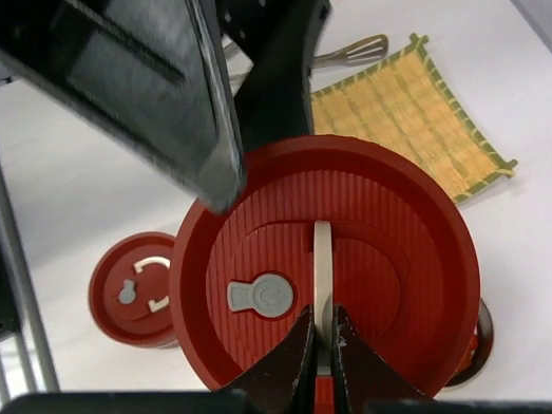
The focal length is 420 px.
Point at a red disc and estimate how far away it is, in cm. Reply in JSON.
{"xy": [403, 258], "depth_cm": 15.1}
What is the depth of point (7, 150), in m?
0.53
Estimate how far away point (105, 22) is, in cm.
10.9
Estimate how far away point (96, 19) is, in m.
0.11
